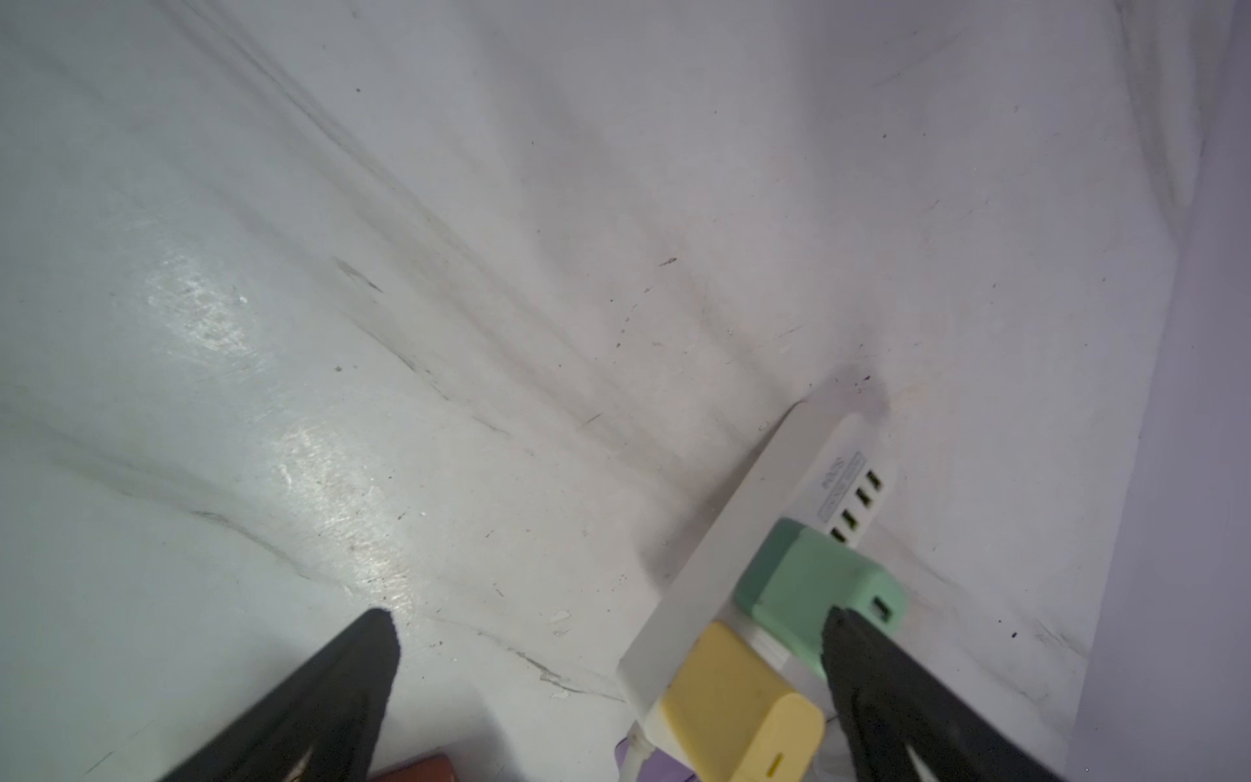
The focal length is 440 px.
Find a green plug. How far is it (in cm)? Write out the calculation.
Position in the image: (805, 574)
Endpoints: (781, 642), (856, 552)
Size in pixels = √((856 - 781)² + (642 - 552)²) = 117 px
Physical size ≈ 4.4 cm
Depth = focal length · physical size / size in pixels = 440 · 4.4 / 117 = 16.5 cm
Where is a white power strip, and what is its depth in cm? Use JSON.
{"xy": [818, 479], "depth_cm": 20.3}
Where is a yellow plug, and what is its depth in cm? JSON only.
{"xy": [749, 728], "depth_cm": 15.4}
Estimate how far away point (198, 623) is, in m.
0.183
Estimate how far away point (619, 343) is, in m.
0.189
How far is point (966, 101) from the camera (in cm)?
19.4
